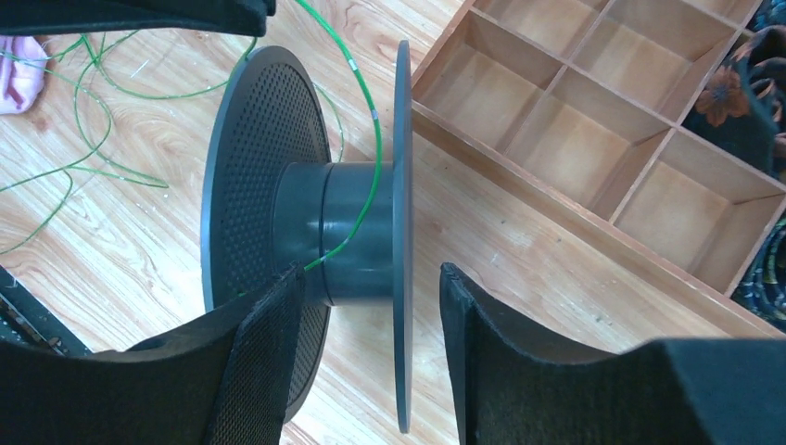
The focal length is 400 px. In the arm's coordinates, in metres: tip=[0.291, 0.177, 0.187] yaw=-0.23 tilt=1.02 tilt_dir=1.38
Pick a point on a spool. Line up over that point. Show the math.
Spool: pixel (282, 197)
Going straight down, the gripper lands at: (380, 274)
Gap right in the picture: about -0.045 m
Gap up in the picture: about 0.035 m
Picture right, in the arm's axes = (cos(yaw), sin(yaw)) = (cos(-0.23), sin(-0.23)) = (0.974, -0.228)
Picture up, in the arm's axes = (-sin(yaw), cos(yaw)) = (0.228, 0.974)
Move = gap right * picture right + gap up * picture up = -0.045 * (0.974, -0.228) + 0.035 * (0.228, 0.974) = (-0.036, 0.044) m
Target = tip + move = (0.291, 0.177) + (-0.036, 0.044) = (0.255, 0.221) m
Distance to move = sqrt((-0.036)^2 + 0.044^2) = 0.057 m
Lined up already (within 0.02 m)? 0.057 >= 0.02, so no
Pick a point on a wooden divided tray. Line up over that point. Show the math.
Wooden divided tray: pixel (561, 82)
Going straight down, the gripper lands at: (380, 274)
Gap right in the picture: about 0.128 m
Gap up in the picture: about 0.148 m
Picture right, in the arm's axes = (cos(yaw), sin(yaw)) = (cos(-0.23), sin(-0.23)) = (0.974, -0.228)
Picture up, in the arm's axes = (-sin(yaw), cos(yaw)) = (0.228, 0.974)
Move = gap right * picture right + gap up * picture up = 0.128 * (0.974, -0.228) + 0.148 * (0.228, 0.974) = (0.158, 0.115) m
Target = tip + move = (0.291, 0.177) + (0.158, 0.115) = (0.449, 0.292) m
Distance to move = sqrt(0.158^2 + 0.115^2) = 0.195 m
Lined up already (within 0.02 m)? 0.195 >= 0.02, so no
